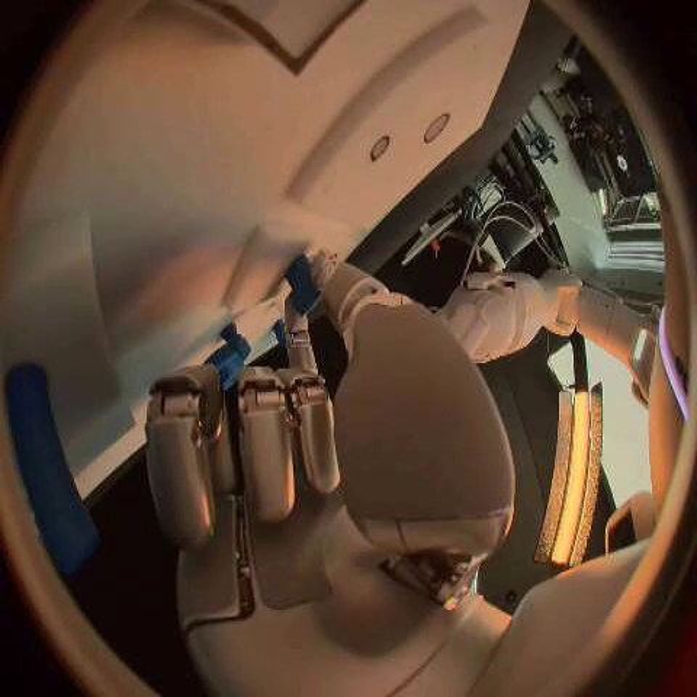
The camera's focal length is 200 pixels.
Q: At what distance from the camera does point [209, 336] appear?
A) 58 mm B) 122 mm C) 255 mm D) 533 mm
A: B
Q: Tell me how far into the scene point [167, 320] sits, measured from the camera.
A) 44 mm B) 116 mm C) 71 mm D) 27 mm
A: C
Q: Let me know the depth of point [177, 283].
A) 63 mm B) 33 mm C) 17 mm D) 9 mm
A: A
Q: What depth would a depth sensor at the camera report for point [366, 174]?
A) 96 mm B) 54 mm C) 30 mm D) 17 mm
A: A
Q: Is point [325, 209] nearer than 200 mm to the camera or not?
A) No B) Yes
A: B
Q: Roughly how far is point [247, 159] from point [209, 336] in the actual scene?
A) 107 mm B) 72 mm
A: A
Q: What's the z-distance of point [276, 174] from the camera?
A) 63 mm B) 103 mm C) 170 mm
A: A
